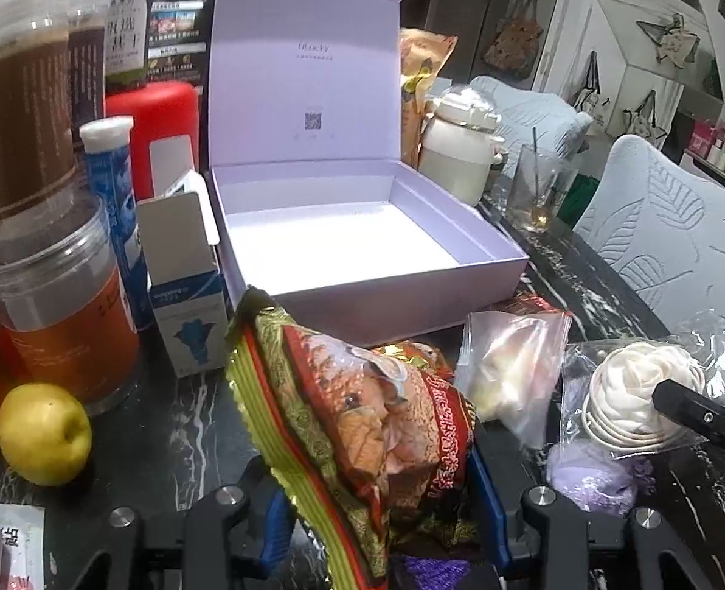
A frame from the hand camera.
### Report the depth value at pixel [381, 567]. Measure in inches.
Depth: 2.8 inches.

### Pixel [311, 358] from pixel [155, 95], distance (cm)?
I'd say 24.8 centimetres.

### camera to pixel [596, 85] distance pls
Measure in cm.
Its depth is about 163.9 centimetres.

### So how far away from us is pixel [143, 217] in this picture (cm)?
The depth is 14.5 centimetres.

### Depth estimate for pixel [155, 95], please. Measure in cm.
The camera is 21.1 centimetres from pixel [155, 95].

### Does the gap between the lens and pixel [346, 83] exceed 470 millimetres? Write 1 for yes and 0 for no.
0

